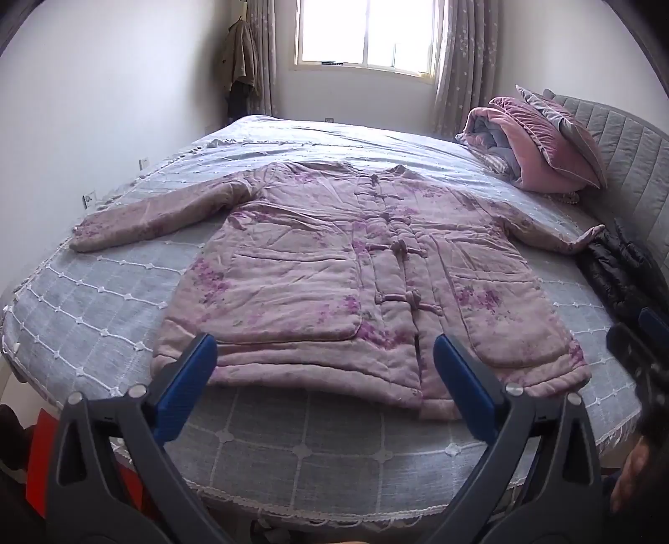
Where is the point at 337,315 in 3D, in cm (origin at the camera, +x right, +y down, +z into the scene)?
(1.1, 4.8, 23.4)

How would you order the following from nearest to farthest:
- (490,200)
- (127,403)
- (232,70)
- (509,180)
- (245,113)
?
(127,403), (490,200), (509,180), (232,70), (245,113)

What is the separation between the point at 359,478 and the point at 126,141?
183.6 cm

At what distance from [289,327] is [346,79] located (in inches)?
102.50

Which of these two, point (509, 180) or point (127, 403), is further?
point (509, 180)

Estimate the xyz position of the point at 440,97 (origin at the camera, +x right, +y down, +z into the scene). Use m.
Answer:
(1.068, -1.547, 1.844)

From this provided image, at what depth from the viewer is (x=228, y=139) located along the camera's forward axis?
3.230 ft

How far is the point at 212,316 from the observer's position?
0.244 meters

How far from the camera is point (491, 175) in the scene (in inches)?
35.20

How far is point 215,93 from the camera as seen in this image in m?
1.918

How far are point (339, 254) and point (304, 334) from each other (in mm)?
164

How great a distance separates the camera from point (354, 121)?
2.288 meters

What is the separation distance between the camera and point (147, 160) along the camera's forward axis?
4.430 feet

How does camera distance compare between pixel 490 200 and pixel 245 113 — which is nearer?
pixel 490 200

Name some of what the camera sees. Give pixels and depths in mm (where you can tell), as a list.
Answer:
- padded jacket (334,268): 328 mm
- window (364,33)
- bed (104,301)

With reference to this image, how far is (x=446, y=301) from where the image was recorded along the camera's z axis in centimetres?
30.5

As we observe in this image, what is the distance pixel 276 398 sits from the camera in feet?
0.724

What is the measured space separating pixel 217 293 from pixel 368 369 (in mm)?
185
